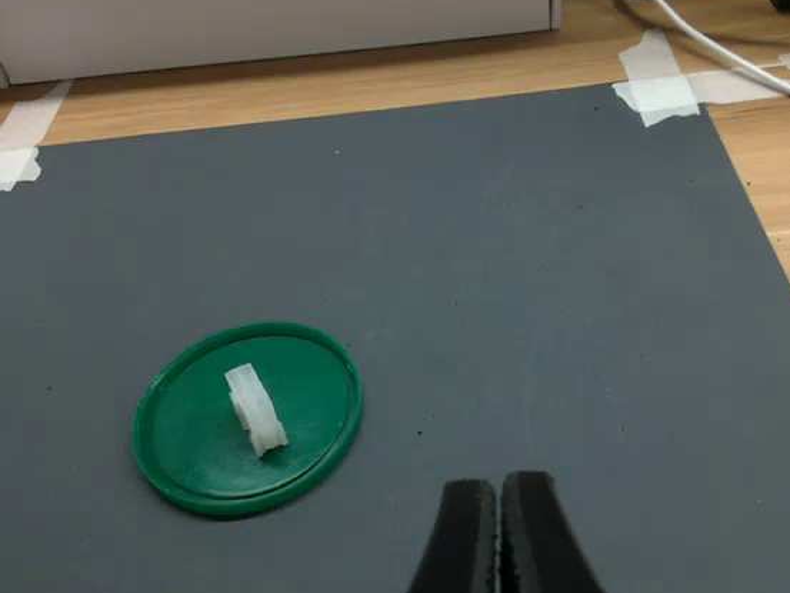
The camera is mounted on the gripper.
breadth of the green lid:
0.086 metres
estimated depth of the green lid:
0.327 metres
